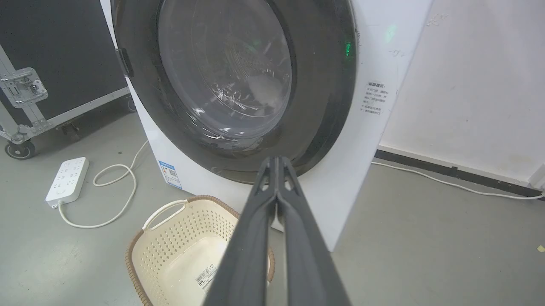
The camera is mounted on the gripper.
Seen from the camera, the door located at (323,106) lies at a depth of 30.0 centimetres.
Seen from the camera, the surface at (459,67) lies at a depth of 64.9 centimetres.
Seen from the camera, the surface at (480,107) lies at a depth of 67.8 centimetres.
